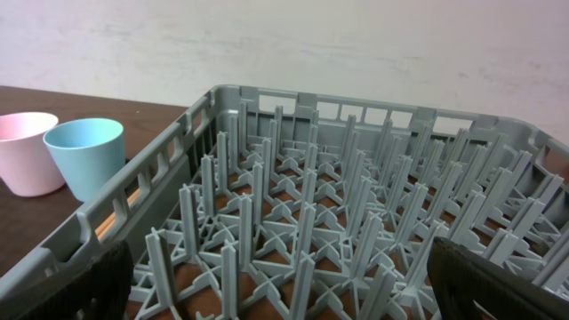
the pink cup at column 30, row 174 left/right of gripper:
left
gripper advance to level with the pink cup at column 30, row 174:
21.2 centimetres
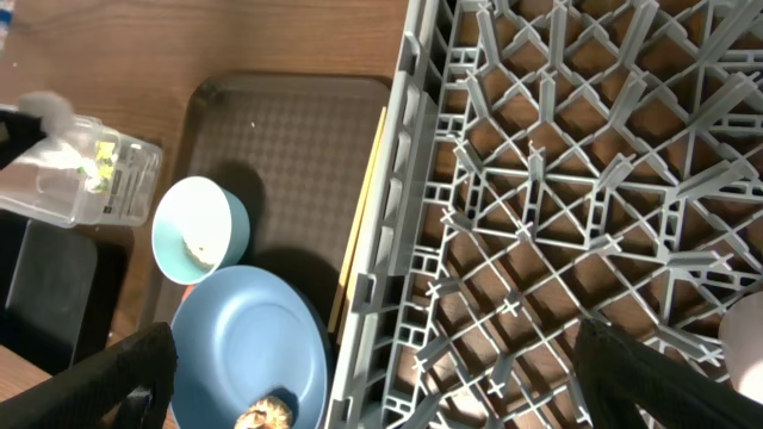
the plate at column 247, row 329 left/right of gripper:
left
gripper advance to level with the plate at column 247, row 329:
26.6 centimetres
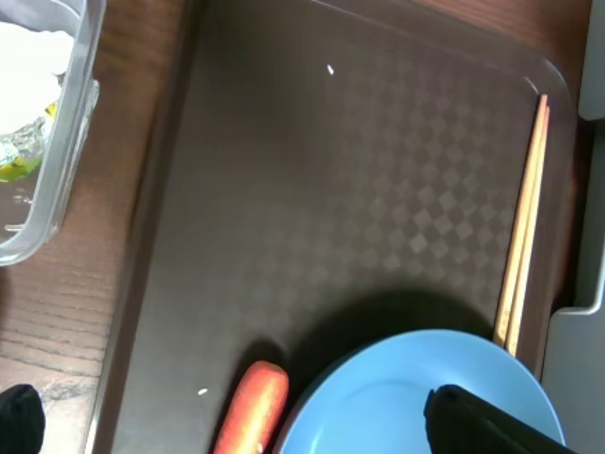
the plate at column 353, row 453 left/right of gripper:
right
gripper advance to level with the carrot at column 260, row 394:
12.8 centimetres
